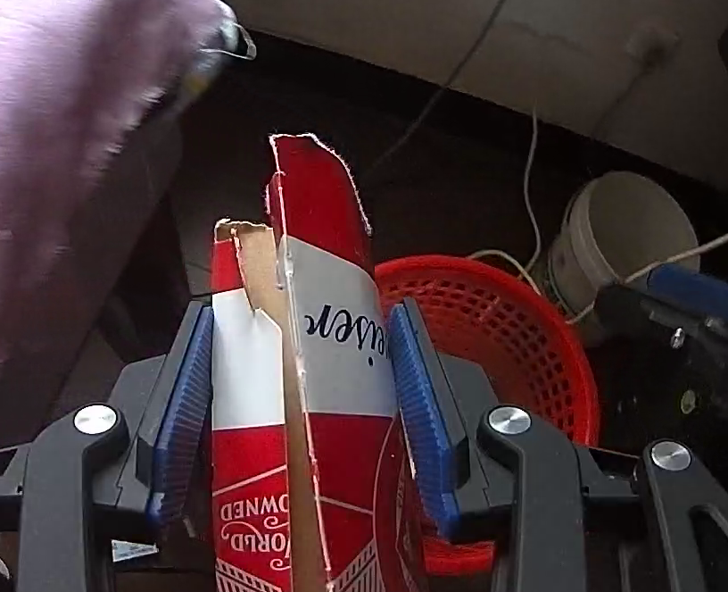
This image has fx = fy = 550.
> depth from camera for the spot at pixel (498, 413)
(in cm)
8.5
> dist the spot at pixel (53, 228) to the spot at pixel (194, 188) in cm?
90.5
> Let me check the distance from the spot at pixel (338, 369) to the torn red-and-white carton @ (322, 410). (in cm)
Write none for anything that's not in the picture.
1.0
